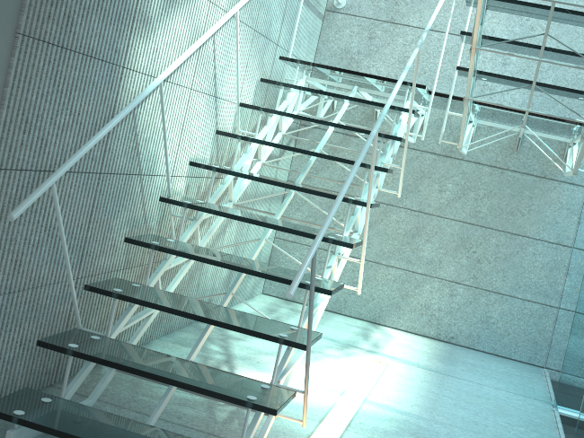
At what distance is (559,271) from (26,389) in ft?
11.6

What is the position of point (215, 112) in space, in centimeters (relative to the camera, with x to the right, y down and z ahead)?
(-38, -53, 395)

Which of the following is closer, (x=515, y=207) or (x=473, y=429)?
(x=473, y=429)

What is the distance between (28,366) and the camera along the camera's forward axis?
2881 mm

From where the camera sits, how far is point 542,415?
4039 mm

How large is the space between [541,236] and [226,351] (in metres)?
2.30

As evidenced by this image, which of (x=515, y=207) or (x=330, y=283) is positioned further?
(x=515, y=207)

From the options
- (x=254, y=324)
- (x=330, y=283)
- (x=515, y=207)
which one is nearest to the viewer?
(x=254, y=324)

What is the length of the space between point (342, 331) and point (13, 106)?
9.80ft

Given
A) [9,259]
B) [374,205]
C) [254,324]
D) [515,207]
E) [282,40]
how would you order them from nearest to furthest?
[9,259]
[254,324]
[374,205]
[282,40]
[515,207]

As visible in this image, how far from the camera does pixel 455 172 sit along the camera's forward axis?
17.2ft

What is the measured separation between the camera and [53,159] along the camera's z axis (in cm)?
269

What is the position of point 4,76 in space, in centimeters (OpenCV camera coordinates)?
(-83, -42, 236)

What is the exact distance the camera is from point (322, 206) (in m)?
5.48

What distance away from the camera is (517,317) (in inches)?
203

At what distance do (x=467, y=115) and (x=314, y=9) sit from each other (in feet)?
4.77

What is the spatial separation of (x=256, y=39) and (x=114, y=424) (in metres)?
2.38

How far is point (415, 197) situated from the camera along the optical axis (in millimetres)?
5313

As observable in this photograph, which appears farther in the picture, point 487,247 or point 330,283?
point 487,247

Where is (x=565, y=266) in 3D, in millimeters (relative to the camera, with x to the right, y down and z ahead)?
(1773, 308, 5077)

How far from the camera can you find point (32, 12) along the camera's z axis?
2381 millimetres

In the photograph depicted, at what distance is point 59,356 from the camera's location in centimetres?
309

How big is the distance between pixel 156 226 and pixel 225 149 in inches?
30.2
